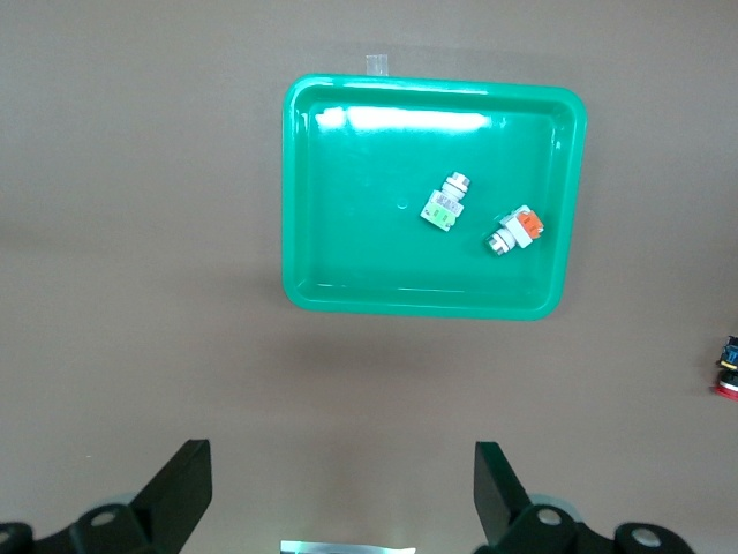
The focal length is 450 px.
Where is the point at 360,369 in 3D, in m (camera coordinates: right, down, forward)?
(-0.016, 0.114, 0.580)

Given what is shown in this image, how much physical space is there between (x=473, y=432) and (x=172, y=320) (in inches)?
16.58

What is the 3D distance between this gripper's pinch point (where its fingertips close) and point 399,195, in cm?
40.0

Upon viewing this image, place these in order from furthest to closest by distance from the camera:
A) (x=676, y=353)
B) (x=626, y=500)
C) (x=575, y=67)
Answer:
(x=626, y=500), (x=676, y=353), (x=575, y=67)

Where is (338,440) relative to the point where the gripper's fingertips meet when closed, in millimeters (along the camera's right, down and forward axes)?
(-36, 152, 441)

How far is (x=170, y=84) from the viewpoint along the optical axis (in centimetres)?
49.4

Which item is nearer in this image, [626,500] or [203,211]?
[203,211]

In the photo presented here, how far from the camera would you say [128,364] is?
576 mm

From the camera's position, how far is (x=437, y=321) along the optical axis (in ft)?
1.855

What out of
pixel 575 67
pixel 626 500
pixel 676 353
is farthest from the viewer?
pixel 626 500

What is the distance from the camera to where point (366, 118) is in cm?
50.4

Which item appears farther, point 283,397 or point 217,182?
point 283,397

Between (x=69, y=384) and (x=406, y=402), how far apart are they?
44.4cm

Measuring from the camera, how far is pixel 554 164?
0.514 metres

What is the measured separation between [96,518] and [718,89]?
66.3cm

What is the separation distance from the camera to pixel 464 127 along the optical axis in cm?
50.9

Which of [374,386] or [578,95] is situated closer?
[578,95]

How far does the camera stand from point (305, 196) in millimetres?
516

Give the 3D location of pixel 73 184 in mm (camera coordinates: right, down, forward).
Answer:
(-351, -115, 520)

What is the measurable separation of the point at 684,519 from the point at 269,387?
2.057ft

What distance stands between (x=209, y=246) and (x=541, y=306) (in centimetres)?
40.4

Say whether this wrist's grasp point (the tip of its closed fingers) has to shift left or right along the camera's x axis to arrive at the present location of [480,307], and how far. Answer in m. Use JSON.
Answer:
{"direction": "right", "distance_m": 0.138}

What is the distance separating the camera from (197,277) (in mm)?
548

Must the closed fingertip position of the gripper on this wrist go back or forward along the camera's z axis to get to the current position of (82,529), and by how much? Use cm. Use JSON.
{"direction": "back", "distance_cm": 6.4}

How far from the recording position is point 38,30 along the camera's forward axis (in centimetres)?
48.0

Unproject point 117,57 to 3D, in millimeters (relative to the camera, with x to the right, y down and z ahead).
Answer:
(-281, -247, 487)

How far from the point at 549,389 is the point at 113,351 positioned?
0.571 m
